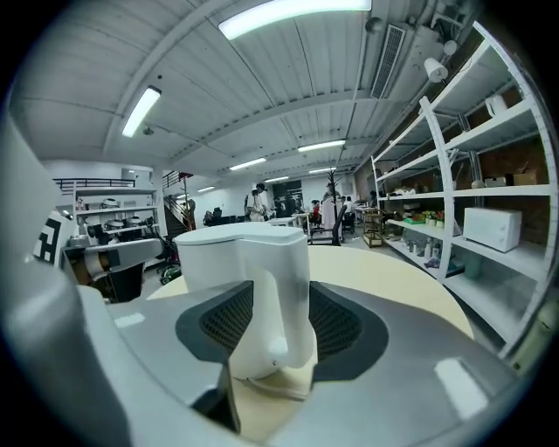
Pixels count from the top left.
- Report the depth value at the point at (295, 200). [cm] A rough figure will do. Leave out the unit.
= 496
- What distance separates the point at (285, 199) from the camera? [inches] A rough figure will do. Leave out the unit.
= 200
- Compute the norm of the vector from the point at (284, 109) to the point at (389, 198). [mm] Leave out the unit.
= 2513
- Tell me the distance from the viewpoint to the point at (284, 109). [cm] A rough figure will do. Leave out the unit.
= 197
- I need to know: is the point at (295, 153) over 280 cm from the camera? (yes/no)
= Yes
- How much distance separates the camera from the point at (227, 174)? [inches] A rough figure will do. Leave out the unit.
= 185
